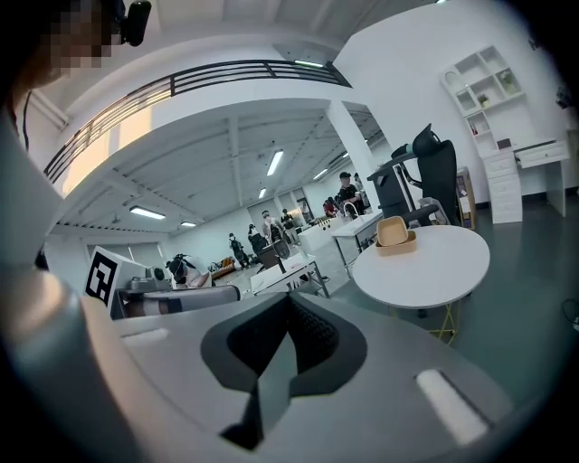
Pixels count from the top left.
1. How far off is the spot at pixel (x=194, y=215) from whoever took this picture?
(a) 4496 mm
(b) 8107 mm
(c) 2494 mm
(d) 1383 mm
(a) 4496 mm
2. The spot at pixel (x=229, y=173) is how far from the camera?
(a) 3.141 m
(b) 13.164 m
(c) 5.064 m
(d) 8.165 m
(a) 3.141 m
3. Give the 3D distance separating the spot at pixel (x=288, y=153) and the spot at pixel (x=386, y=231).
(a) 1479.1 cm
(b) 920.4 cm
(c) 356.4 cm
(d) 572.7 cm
(c) 356.4 cm
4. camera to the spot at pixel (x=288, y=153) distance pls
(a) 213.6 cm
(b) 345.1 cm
(b) 345.1 cm
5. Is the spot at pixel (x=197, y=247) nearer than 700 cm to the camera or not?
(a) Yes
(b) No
(a) Yes
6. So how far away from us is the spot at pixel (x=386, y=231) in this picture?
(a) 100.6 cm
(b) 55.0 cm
(b) 55.0 cm
